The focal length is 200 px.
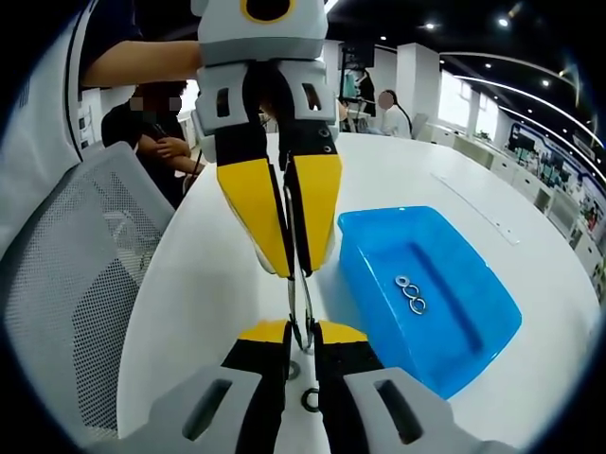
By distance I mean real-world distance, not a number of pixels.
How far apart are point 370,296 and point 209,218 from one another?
236 mm

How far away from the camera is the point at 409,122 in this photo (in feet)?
6.018

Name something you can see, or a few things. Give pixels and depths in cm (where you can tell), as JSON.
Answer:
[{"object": "container", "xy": [454, 331], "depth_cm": 12.9}, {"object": "table", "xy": [219, 285], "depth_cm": 17.8}, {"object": "tweezers", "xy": [292, 298]}, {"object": "loose washers", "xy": [311, 400], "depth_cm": 10.1}]

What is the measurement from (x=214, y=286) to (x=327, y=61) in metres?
4.615

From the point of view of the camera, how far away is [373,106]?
2071 millimetres

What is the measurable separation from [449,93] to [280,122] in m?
5.560

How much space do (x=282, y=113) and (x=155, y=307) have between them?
200 millimetres

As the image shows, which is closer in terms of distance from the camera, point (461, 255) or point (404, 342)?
point (404, 342)

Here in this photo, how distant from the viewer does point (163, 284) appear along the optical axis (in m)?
0.170

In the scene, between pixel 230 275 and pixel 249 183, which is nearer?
pixel 249 183

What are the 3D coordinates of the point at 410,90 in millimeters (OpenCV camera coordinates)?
(2106, -2820, 2831)

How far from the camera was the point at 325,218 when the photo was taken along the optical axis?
0.250ft

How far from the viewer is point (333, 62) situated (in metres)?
2.992

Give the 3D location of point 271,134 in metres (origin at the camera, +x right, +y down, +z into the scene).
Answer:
(-0.131, -0.383, 0.717)

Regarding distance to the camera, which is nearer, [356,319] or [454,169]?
[356,319]

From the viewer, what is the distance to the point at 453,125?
11.078 ft

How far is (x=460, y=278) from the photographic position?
153 millimetres

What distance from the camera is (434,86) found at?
269.1cm
